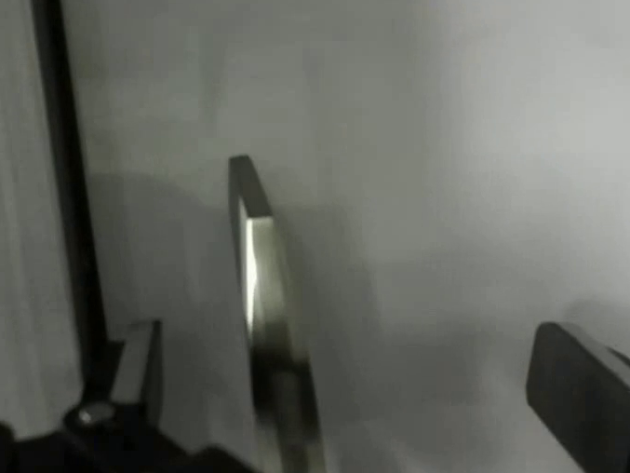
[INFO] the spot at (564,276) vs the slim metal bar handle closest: The slim metal bar handle.
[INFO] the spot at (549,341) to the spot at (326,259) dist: 5.6 cm.
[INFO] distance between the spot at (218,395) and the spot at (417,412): 5.2 cm.
